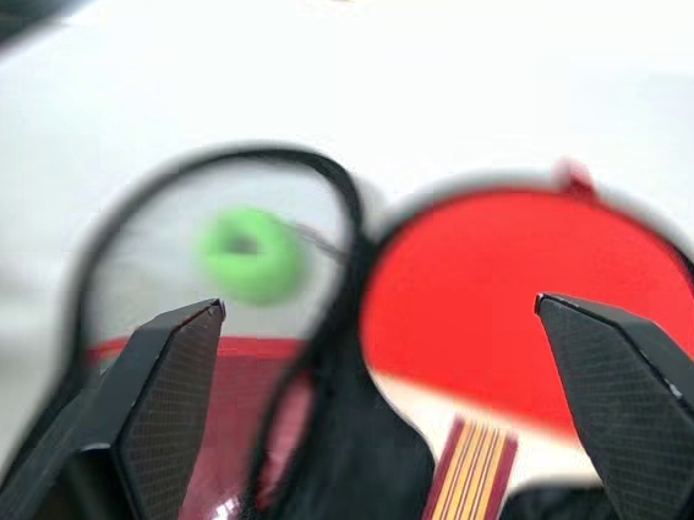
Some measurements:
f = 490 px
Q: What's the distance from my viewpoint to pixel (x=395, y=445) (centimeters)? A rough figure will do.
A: 22 cm
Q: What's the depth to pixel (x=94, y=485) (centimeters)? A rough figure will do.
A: 6 cm
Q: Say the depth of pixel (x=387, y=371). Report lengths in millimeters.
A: 238 mm
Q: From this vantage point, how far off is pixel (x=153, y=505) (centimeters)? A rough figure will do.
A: 7 cm
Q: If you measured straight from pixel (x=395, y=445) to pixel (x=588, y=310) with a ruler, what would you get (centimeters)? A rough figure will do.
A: 15 cm
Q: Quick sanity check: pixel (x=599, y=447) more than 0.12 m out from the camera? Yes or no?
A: no
